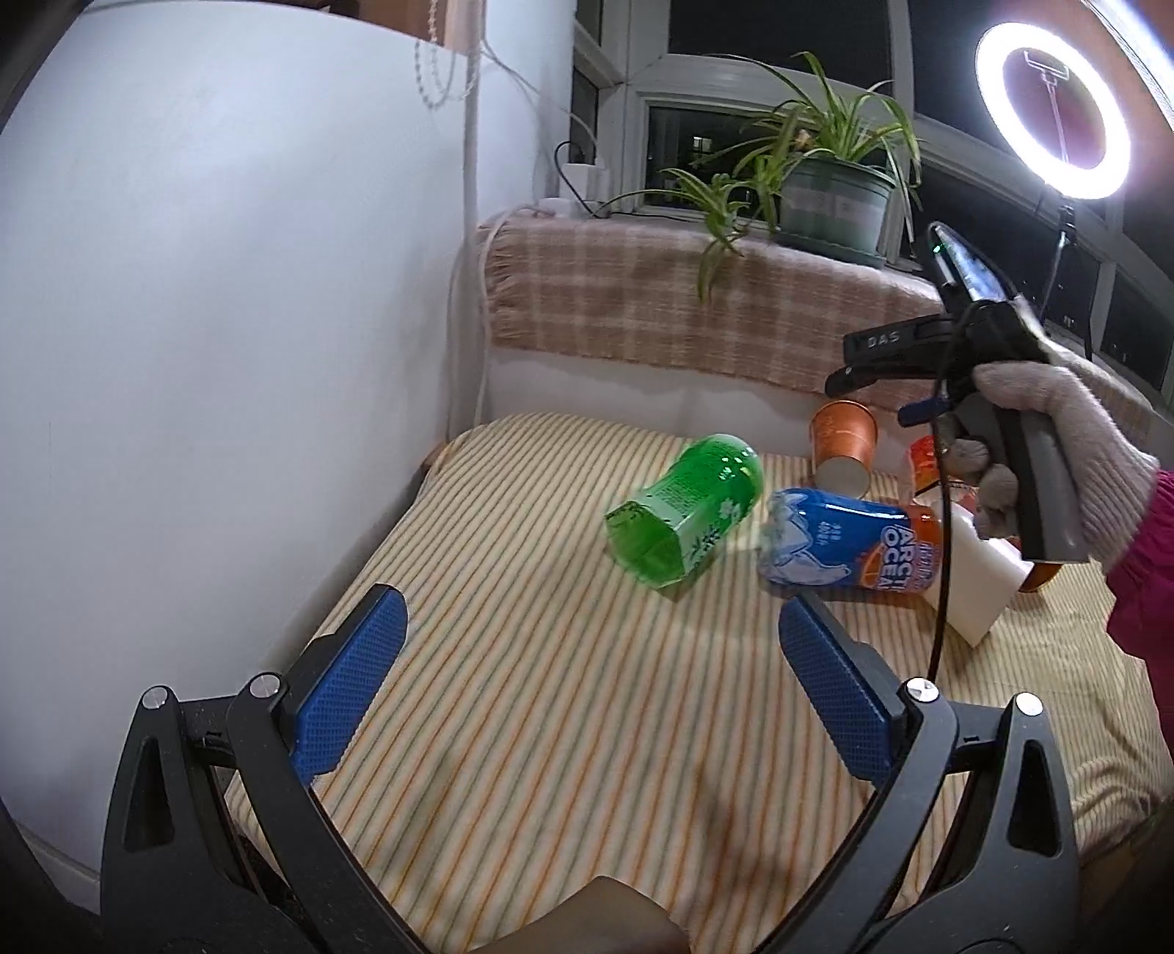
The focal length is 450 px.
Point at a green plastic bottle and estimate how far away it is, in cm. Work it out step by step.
Location: (715, 475)
Edges: (662, 478), (716, 543)
Size in pixels = sqrt((716 - 662)^2 + (543 - 478)^2) = 85 px
Physical size ≈ 5.3 cm
Depth = focal length * physical size / size in pixels = 450 * 5.3 / 85 = 28.1 cm
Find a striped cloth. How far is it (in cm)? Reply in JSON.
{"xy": [569, 723], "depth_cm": 19.8}
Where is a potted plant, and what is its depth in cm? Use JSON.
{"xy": [808, 177], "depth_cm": 37.7}
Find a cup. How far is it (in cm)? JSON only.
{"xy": [845, 432], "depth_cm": 35.2}
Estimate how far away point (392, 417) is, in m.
0.372
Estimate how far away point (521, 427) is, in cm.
45.3
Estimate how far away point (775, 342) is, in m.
0.389
